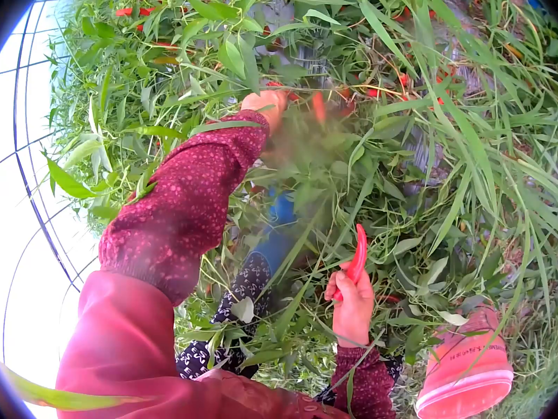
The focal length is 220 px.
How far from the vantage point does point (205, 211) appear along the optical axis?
233 millimetres

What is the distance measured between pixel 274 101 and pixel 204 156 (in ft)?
0.526

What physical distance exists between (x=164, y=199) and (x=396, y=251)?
0.424 meters

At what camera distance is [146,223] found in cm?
17.3

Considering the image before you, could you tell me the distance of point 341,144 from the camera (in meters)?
0.322

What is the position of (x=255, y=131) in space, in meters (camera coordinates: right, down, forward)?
(-0.035, -0.112, 0.295)

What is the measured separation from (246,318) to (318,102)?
1.294ft

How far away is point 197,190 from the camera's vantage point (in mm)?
229

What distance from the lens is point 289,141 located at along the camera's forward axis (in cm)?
42.8

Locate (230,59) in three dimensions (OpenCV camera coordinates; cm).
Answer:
(-5.5, -16.3, 18.7)

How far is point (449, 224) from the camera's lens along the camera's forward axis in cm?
20.2

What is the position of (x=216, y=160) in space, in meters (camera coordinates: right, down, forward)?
(-0.078, -0.061, 0.253)

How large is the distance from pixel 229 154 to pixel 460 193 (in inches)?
11.89

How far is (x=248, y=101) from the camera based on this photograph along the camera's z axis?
333 mm

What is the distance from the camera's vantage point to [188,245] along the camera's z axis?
0.614 feet

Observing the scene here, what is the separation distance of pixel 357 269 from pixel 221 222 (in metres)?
0.214

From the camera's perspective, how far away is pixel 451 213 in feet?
0.653
